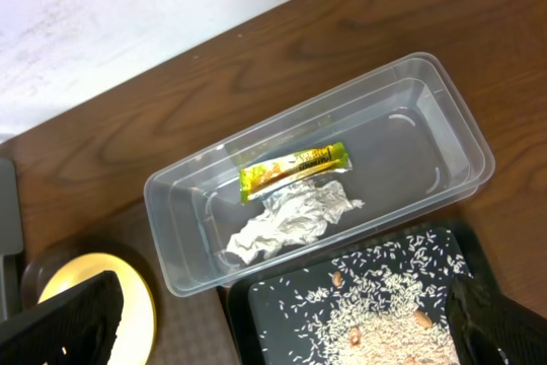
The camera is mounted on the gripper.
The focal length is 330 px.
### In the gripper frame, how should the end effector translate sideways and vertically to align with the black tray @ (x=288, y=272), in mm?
8 mm to the right, 193 mm down

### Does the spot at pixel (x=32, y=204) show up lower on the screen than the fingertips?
no

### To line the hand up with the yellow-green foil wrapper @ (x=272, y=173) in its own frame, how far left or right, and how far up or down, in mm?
10 mm to the left, 85 mm down

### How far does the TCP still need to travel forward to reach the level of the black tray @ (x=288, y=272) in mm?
243 mm

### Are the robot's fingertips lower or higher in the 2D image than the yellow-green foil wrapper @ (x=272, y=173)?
lower

